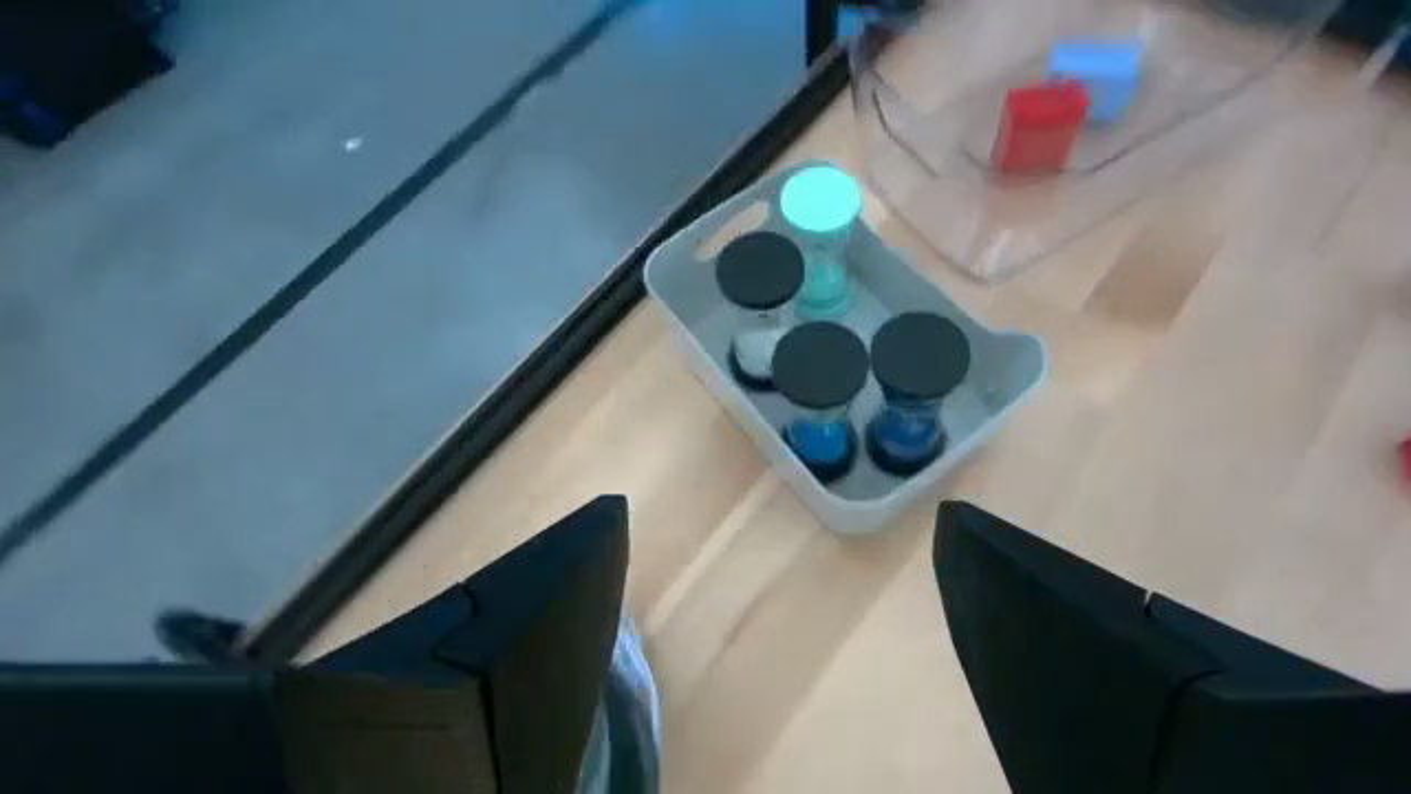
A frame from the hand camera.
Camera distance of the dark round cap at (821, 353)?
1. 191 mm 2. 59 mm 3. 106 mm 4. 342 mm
4
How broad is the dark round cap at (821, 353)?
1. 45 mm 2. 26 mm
1
